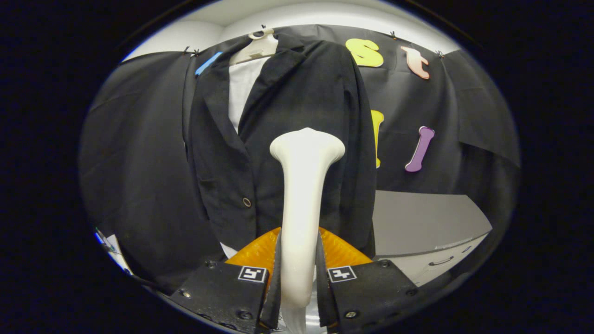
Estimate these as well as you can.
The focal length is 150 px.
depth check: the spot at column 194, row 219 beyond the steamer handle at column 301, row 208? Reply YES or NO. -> YES
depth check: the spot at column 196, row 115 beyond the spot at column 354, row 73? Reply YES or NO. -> YES
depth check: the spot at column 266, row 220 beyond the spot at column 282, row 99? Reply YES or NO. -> YES
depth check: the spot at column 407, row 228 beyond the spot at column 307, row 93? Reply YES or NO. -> YES
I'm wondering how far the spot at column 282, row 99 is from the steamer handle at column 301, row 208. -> roughly 21.2 centimeters
